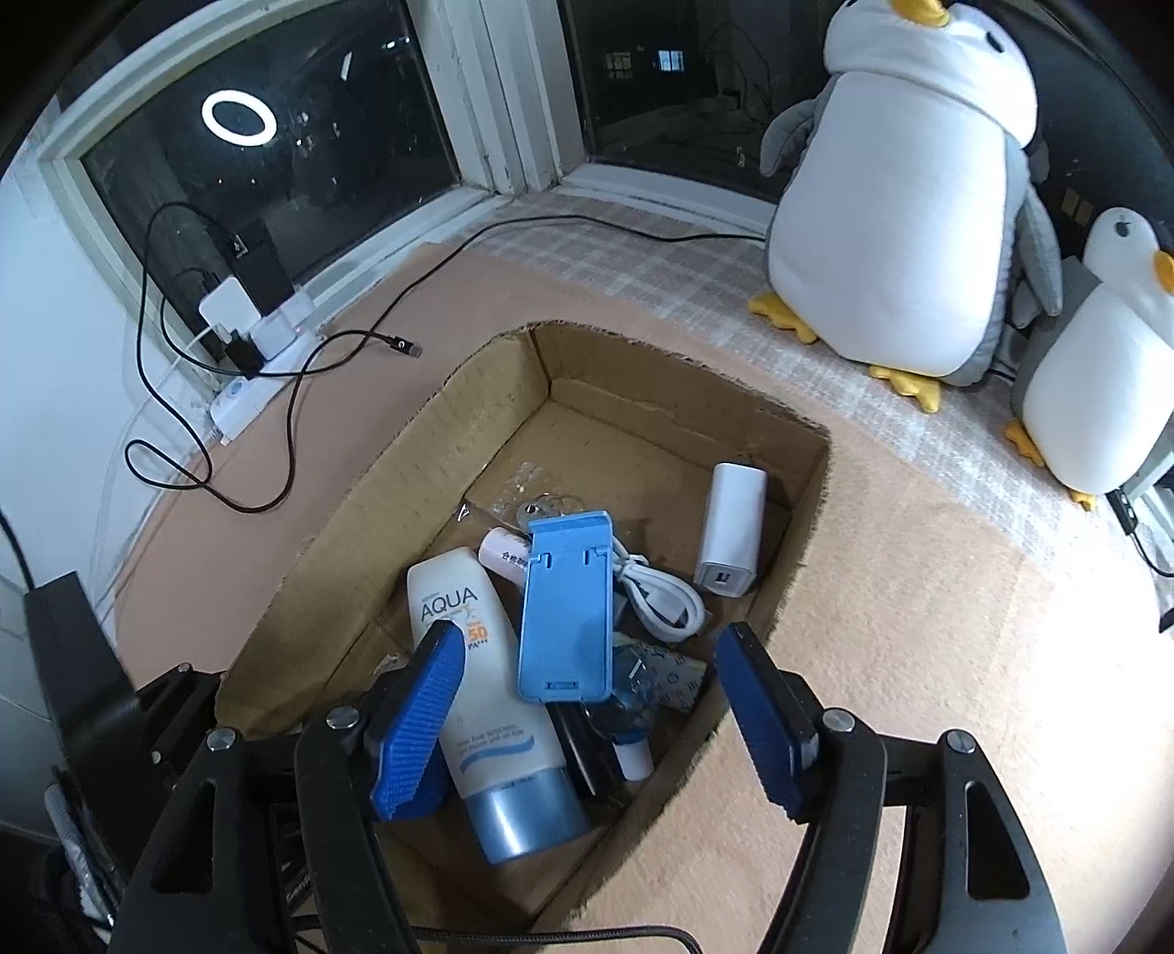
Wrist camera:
### Does a band rising from the image's bottom edge touch the blue cap located at x=536, y=813 before it touches the white charger located at x=731, y=538?
[a] no
[b] yes
[b]

### If the items were listed from top to bottom as they appear in the image, would the blue cap located at x=536, y=813 come after the white charger located at x=731, y=538?
[a] yes
[b] no
[a]

### Taking error as where the robot ended minus where it should be, in image x increasing rightward: if it should be at the white charger located at x=731, y=538 but ended at the blue cap located at x=536, y=813, is the error positive or negative?
[a] positive
[b] negative
[b]

